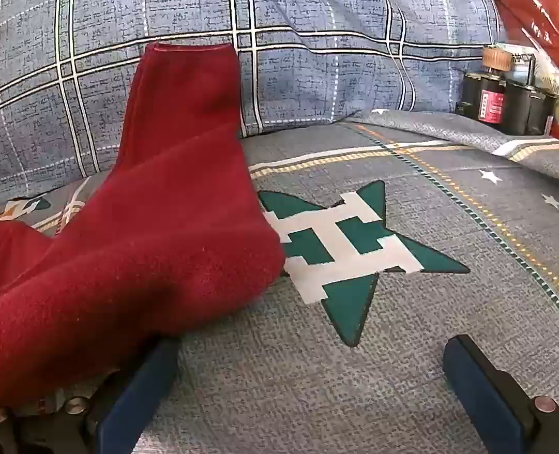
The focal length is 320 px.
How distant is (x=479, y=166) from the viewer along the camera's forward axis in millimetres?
193

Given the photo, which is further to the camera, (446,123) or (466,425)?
(446,123)

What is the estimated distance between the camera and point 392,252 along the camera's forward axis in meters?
0.14

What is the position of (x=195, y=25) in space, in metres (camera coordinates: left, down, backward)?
(0.071, -0.163, -0.214)

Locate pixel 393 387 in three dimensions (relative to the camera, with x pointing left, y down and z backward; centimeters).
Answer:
(-3.9, 5.5, -9.5)

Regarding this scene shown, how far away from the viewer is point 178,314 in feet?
0.34

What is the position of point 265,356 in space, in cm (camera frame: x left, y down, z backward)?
(0.6, 4.7, -10.9)

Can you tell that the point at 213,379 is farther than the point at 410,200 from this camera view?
No

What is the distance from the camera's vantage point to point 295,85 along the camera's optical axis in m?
0.26

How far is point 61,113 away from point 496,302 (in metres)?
0.34

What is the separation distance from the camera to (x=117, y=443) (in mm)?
61

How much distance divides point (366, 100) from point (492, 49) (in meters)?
0.16

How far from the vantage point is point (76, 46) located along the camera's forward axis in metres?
0.20

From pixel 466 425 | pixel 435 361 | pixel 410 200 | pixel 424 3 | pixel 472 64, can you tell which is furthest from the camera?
pixel 472 64

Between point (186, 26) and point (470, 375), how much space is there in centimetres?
28.3

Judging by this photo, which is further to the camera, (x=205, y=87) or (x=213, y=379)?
(x=205, y=87)

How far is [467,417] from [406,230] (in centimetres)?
9.5

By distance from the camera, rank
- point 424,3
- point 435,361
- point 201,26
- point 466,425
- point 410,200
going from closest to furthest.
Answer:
1. point 466,425
2. point 435,361
3. point 410,200
4. point 201,26
5. point 424,3

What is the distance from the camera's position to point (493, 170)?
190 millimetres

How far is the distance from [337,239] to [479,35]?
320 mm

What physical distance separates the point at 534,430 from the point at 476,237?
11.5 centimetres

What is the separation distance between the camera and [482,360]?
7.7 cm

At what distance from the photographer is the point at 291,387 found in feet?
0.32
